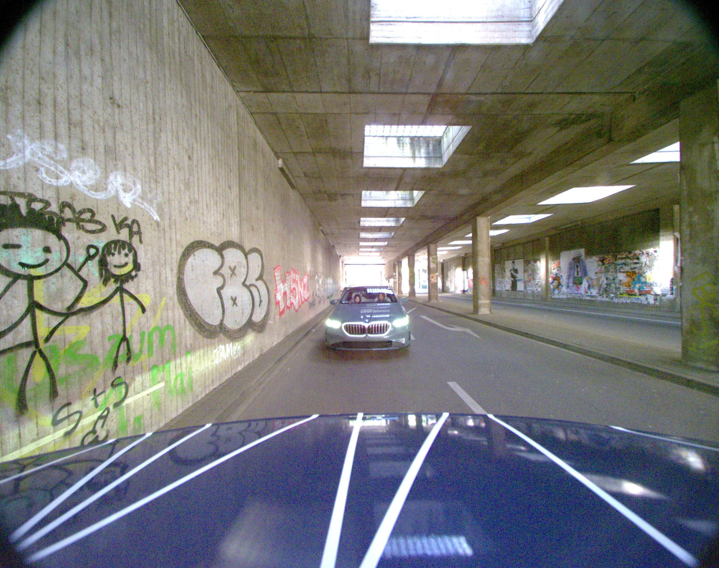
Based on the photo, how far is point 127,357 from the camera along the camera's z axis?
7.62 ft

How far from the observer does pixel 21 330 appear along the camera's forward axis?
1600 mm

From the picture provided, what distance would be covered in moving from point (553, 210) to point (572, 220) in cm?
396

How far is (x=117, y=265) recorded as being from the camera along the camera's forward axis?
223 centimetres

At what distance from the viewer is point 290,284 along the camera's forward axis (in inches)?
313

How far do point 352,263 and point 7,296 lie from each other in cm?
4284

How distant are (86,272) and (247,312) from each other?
9.42 ft

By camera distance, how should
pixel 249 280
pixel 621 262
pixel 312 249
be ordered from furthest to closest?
pixel 621 262 → pixel 312 249 → pixel 249 280

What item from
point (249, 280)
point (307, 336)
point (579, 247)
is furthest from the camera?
point (579, 247)

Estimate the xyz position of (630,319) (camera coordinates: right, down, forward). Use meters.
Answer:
(10.99, 1.32, 10.27)

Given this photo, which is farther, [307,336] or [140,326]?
[307,336]

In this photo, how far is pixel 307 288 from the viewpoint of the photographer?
10.6 m

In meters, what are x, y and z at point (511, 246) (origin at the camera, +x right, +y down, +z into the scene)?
(12.88, -3.48, 21.67)

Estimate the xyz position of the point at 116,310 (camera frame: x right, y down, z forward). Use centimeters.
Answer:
(-216, 21, 223)

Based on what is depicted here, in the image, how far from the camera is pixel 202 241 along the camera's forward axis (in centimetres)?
350

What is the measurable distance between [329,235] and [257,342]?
12.6m

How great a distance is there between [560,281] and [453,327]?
12535 mm

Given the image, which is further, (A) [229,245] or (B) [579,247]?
(B) [579,247]

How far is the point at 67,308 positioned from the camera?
6.10ft

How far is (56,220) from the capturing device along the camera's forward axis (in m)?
1.80

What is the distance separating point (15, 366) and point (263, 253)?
14.3ft

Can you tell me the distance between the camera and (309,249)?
1114 cm

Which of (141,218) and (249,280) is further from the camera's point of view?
(249,280)
